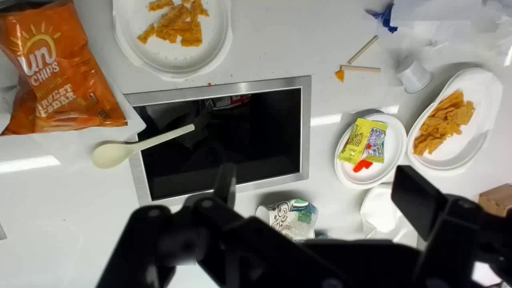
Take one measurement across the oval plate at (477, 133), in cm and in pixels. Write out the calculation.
Physical size ≈ 21.4 cm
Edge pixels: (422, 169), (493, 75)
Size in pixels = √((493 − 422)² + (169 − 75)²) = 118 px
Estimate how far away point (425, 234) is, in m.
0.130
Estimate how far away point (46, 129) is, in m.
0.327
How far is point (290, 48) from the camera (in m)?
0.437
